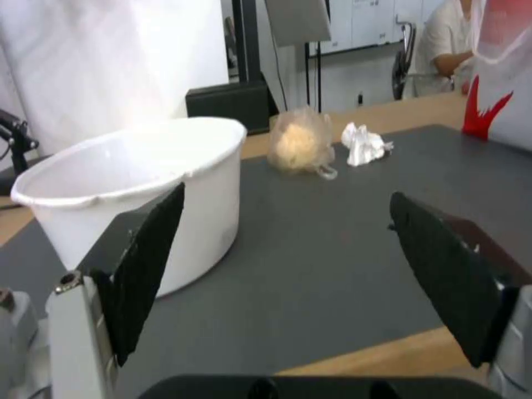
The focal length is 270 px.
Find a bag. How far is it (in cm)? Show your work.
Location: (302, 134)
Edge pixels: (270, 134), (331, 145)
Apparent size = sqrt((331 - 270)**2 + (145 - 134)**2) = 62 px
True size ~ 10.3 cm
Distance from the camera = focal length * true size / apparent size = 270 * 10.3 / 62 = 44.9 cm
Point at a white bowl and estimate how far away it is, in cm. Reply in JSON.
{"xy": [108, 175], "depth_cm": 35.8}
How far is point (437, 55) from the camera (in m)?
2.04
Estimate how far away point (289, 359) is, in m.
0.19
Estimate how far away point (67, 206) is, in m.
0.19
